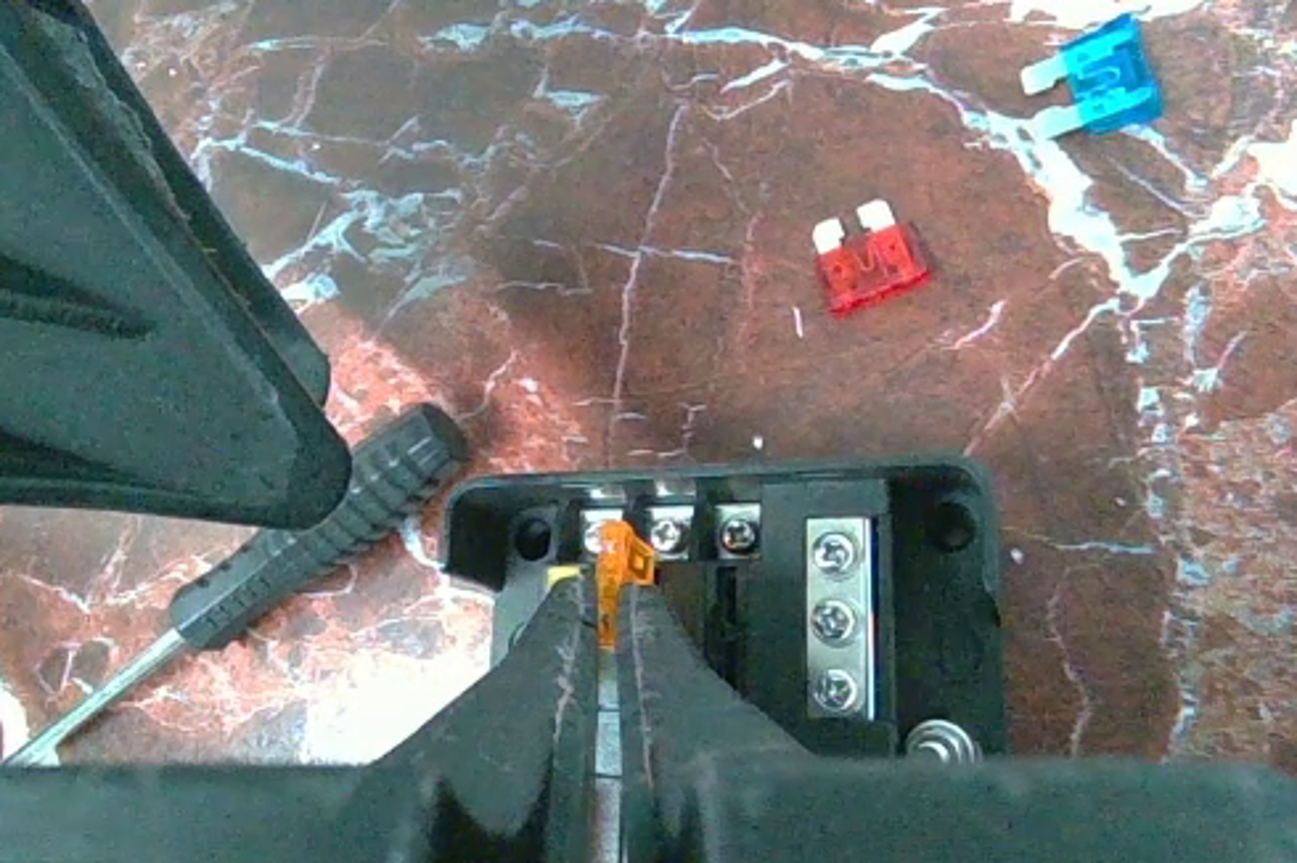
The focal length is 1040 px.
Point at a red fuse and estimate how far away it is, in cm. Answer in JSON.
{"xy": [866, 268], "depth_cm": 18.5}
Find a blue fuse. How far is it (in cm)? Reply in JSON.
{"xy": [1107, 70], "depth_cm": 17.7}
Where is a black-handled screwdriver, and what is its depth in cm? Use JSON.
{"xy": [414, 454], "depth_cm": 19.7}
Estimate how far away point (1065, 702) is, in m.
0.162
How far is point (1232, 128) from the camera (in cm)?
17.0
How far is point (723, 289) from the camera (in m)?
0.198
